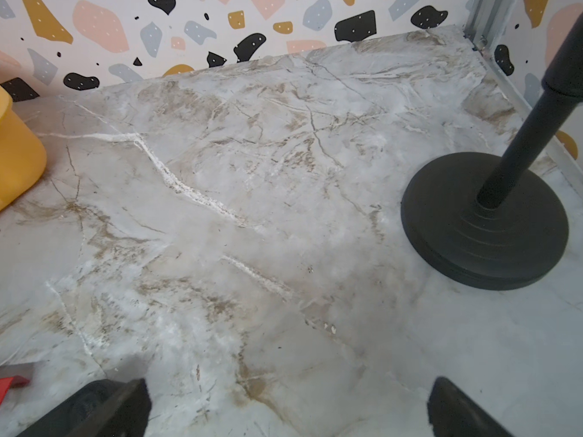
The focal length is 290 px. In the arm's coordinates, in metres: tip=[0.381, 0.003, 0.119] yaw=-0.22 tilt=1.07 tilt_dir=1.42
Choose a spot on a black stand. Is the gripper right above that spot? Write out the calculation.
Black stand: pixel (482, 215)
Where the gripper would land: (312, 418)
Gap right in the picture: about 0.132 m
Gap up in the picture: about 0.119 m
Picture right, in the arm's axes = (cos(yaw), sin(yaw)) = (cos(-0.22), sin(-0.22)) = (0.976, -0.218)
Picture up, in the arm's axes = (-sin(yaw), cos(yaw)) = (0.218, 0.976)
Move = gap right * picture right + gap up * picture up = 0.132 * (0.976, -0.218) + 0.119 * (0.218, 0.976) = (0.155, 0.087) m
New position = tip + move = (0.381, 0.003) + (0.155, 0.087) = (0.536, 0.090) m
Distance to move = sqrt(0.155^2 + 0.087^2) = 0.178 m
Lined up (within 0.02 m)? 0.178 >= 0.02, so no
